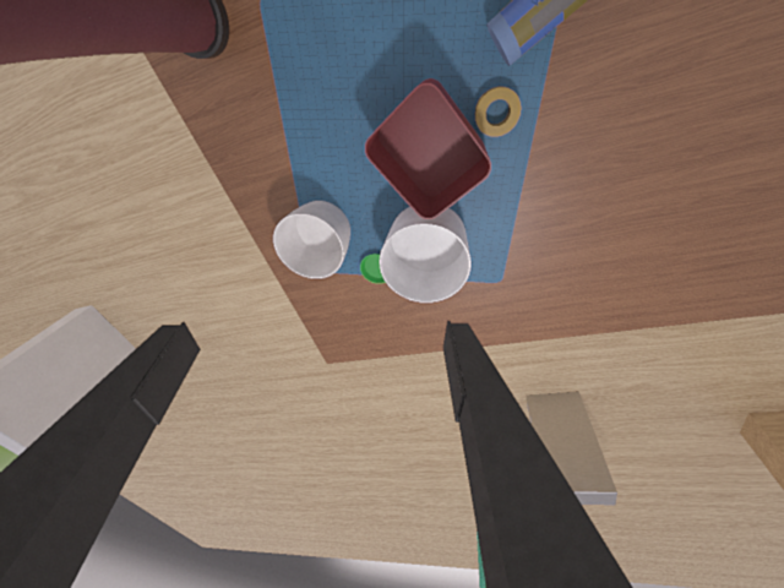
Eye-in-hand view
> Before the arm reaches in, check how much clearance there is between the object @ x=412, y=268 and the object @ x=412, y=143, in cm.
0.6 cm
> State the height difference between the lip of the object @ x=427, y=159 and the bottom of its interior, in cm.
8.8 cm
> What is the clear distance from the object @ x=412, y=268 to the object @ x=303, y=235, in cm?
6.2 cm
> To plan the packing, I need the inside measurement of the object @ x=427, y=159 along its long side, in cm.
13.2 cm
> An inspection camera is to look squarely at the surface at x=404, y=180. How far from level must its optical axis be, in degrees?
1 degree
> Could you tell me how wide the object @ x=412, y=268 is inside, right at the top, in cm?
13.5 cm
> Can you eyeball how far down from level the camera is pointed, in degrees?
53 degrees
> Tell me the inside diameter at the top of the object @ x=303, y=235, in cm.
11.3 cm
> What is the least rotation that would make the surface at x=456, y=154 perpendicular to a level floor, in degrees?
90 degrees
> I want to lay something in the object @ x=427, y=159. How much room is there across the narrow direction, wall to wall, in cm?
11.1 cm
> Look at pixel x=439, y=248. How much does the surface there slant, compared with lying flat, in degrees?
0 degrees
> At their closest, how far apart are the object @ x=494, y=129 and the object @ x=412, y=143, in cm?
0.7 cm
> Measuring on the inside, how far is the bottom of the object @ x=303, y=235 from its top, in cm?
7.3 cm
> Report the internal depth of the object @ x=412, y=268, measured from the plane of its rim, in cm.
9.0 cm
